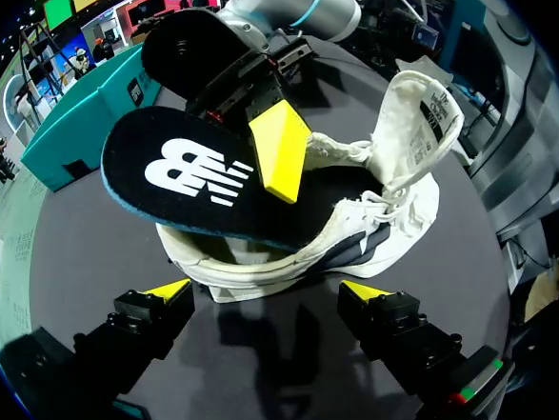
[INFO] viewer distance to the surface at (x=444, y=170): 27.0 centimetres
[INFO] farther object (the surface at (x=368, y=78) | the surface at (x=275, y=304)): The surface at (x=368, y=78)
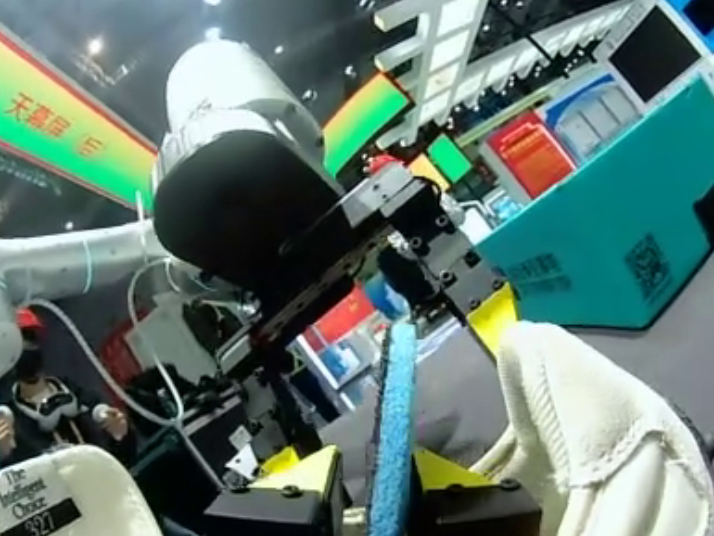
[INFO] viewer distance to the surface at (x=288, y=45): 602.0 centimetres
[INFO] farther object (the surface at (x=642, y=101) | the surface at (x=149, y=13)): The surface at (x=642, y=101)
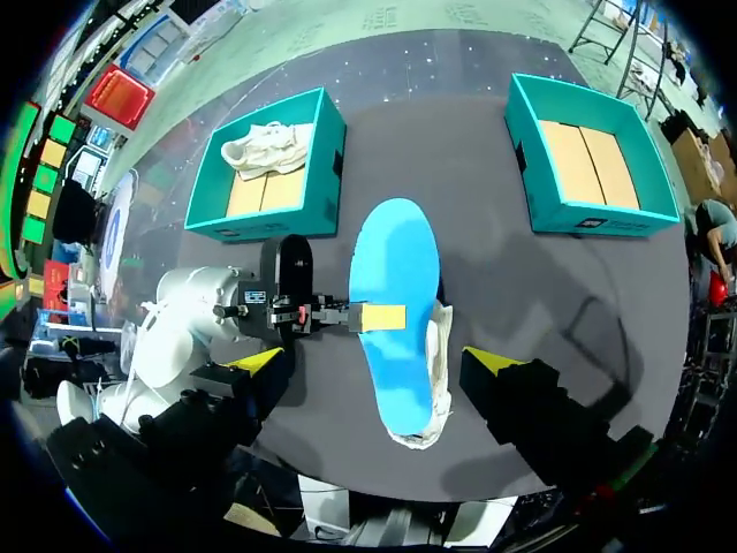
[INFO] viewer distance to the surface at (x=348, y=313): 21.0 centimetres
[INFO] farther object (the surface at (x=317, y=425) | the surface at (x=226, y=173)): The surface at (x=226, y=173)
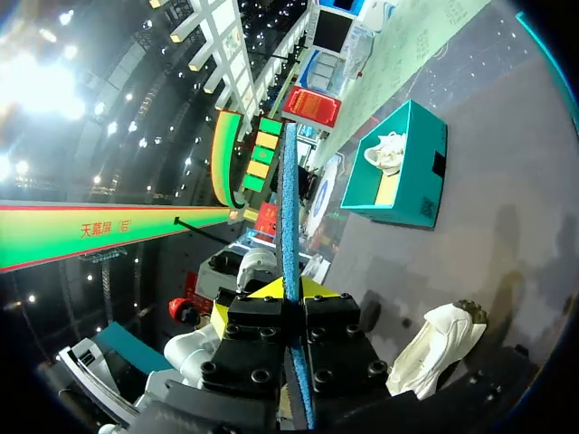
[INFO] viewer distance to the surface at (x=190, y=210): 712.4 centimetres
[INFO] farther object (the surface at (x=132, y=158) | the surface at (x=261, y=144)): The surface at (x=261, y=144)
